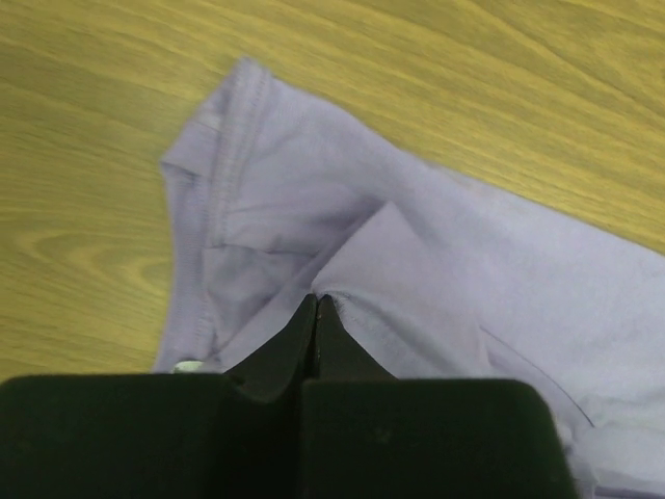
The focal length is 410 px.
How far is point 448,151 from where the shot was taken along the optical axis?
0.193 metres

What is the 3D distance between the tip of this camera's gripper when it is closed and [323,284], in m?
0.023

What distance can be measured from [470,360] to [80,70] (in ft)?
0.717

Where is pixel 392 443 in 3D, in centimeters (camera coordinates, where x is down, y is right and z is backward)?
(1.4, 0.4, -3.1)

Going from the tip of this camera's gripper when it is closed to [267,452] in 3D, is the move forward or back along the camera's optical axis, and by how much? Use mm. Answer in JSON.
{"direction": "back", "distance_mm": 93}

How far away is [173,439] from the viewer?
1.23 inches

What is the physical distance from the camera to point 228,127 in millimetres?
169

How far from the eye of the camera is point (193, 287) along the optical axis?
187mm

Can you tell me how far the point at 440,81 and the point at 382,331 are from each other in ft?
0.385

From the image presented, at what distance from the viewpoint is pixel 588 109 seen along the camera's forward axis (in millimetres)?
198

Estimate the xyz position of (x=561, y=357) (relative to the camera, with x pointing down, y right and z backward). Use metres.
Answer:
(0.057, 0.126, -0.225)

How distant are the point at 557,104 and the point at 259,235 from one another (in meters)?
0.157

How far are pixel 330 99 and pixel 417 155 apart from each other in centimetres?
4.7

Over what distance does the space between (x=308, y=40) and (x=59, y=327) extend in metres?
0.171

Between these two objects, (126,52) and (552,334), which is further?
(552,334)

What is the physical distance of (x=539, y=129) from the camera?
0.197 m

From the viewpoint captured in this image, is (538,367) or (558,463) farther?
(538,367)

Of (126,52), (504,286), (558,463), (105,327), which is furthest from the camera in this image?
(504,286)

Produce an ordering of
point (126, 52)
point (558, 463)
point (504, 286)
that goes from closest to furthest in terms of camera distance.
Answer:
point (558, 463) → point (126, 52) → point (504, 286)

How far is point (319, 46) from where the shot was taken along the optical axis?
0.575 ft

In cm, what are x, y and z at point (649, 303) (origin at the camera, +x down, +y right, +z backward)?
(2.7, 17.6, -22.6)

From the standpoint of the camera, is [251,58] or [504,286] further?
[504,286]

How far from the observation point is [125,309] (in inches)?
7.37

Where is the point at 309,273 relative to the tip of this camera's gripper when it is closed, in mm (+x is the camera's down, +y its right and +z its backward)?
(-8, -6, -36)

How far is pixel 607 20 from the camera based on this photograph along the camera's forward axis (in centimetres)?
19.0

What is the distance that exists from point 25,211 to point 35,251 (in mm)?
17

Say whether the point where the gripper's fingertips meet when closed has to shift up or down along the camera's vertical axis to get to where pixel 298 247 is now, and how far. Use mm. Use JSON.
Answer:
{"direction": "up", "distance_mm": 20}
